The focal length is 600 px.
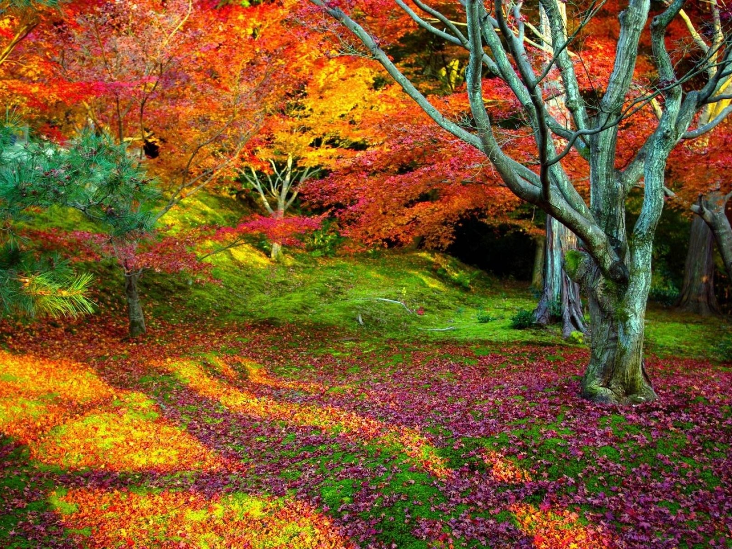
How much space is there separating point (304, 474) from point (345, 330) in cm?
700

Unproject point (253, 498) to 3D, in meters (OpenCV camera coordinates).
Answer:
(-0.99, 1.98, 5.30)

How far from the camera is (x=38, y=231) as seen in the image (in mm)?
10374

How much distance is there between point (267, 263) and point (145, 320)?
6349mm

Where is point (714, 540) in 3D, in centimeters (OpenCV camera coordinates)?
(249, 190, 418)

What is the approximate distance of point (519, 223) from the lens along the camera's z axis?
58.0ft

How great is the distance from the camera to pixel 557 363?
30.0 feet

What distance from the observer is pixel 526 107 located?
19.0 feet

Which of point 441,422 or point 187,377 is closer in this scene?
point 441,422

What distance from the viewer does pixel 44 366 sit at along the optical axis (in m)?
8.30

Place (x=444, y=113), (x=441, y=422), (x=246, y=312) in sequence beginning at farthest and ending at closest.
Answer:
(x=246, y=312) → (x=444, y=113) → (x=441, y=422)

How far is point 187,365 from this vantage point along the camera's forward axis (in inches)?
361

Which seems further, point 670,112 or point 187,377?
point 187,377

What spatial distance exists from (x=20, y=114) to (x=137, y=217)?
5.29 feet

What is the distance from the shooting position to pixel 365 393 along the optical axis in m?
8.19

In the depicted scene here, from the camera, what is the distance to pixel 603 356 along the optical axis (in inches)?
249

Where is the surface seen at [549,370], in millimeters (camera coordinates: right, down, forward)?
(2688, 1402, 8652)

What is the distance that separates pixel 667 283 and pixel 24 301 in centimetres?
1909

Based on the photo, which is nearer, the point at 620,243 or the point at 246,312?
the point at 620,243

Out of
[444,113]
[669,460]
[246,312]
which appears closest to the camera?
[669,460]

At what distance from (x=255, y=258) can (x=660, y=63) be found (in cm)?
1325

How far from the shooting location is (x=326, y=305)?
14.5m

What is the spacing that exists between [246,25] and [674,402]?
1119 centimetres
